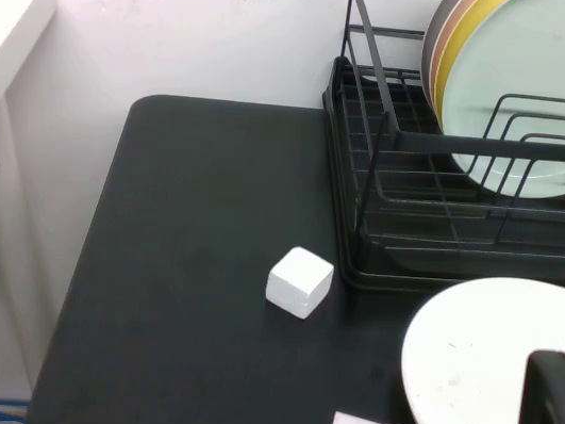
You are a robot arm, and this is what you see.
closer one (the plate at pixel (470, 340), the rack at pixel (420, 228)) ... The plate.
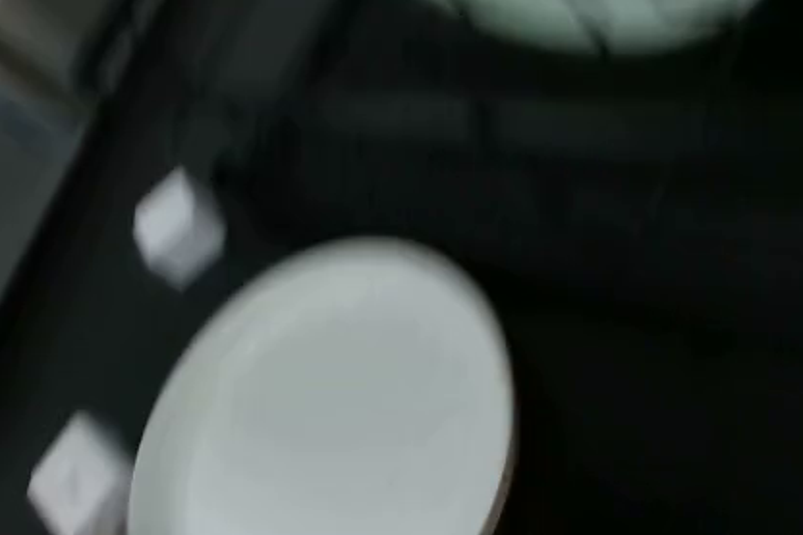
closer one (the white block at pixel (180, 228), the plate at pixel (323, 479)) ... The plate.
